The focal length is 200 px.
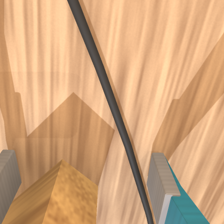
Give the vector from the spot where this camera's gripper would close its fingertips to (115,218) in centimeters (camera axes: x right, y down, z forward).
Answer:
(1.9, 4.4, 2.6)

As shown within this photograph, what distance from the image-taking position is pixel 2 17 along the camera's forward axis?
8.7 centimetres

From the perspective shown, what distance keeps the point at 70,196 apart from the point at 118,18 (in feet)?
0.30

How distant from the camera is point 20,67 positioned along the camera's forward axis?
3.82 inches

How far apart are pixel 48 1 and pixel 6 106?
5.7 centimetres

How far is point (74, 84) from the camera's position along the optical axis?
0.10 m

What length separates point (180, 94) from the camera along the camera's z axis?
0.10 m

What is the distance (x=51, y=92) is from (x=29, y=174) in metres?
0.06

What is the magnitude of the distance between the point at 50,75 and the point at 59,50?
0.045 ft

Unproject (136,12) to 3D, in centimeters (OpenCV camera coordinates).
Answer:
(1.1, -4.4, 8.8)

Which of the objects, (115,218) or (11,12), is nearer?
(11,12)

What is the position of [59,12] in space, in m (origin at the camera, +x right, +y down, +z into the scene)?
(-0.023, -0.044, 0.087)

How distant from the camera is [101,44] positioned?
0.09 m

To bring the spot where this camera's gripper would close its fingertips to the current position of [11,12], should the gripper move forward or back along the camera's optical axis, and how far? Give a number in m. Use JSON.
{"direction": "back", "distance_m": 0.033}

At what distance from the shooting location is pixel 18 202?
0.13 meters

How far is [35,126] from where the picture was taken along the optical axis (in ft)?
0.37

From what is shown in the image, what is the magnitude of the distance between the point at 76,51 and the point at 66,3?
2.1cm

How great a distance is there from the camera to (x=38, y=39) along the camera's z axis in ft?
0.30

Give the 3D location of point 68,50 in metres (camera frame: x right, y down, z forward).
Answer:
(-0.020, -0.029, 0.094)

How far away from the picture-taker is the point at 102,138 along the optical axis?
116 millimetres
